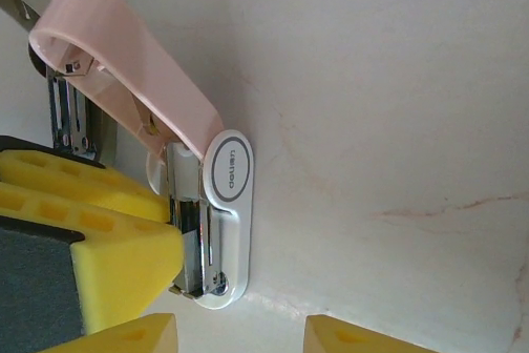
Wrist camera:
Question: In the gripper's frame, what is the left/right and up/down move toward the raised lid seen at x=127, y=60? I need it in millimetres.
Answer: left: 28 millimetres, up: 54 millimetres

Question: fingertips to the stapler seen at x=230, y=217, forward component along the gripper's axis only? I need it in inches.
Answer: 2.0 inches

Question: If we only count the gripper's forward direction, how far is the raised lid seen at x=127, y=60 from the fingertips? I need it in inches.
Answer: 1.4 inches

